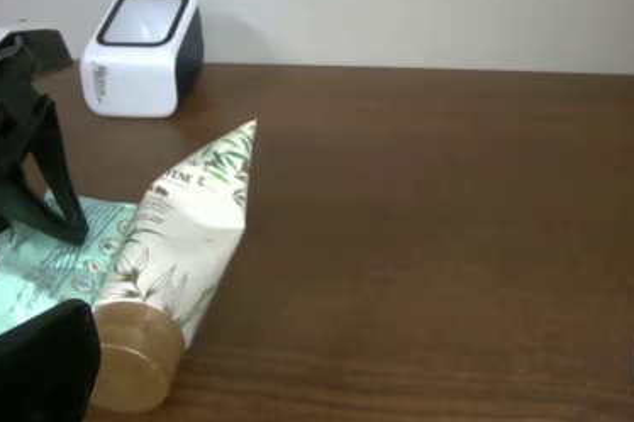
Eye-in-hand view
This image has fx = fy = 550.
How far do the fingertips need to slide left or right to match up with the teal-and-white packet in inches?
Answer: left by 7.2 inches
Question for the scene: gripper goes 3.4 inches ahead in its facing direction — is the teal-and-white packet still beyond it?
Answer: yes
